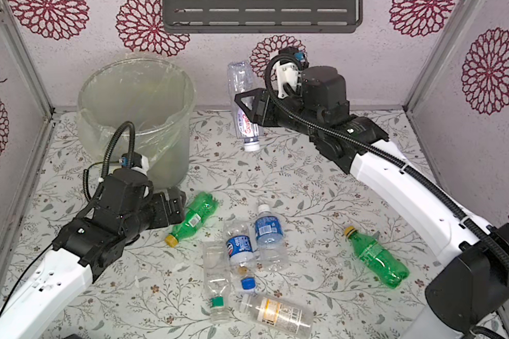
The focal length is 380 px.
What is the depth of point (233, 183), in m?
1.06
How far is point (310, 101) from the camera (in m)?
0.61
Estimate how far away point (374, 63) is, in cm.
116.3
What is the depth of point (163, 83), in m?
0.97
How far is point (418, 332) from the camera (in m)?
0.59
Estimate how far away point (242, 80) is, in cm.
80.4
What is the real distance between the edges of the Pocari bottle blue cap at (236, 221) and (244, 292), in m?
0.17
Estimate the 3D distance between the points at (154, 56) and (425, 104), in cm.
87.3
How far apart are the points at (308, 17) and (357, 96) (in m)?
0.42
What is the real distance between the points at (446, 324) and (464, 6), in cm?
83.1
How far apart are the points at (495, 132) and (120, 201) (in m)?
0.89
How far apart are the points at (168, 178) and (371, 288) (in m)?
0.56
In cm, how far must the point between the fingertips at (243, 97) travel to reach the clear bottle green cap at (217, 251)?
36.2
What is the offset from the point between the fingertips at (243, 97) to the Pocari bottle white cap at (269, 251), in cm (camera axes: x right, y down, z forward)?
7.6, 35.7, 15.5
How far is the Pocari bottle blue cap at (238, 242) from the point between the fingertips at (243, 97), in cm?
33.6
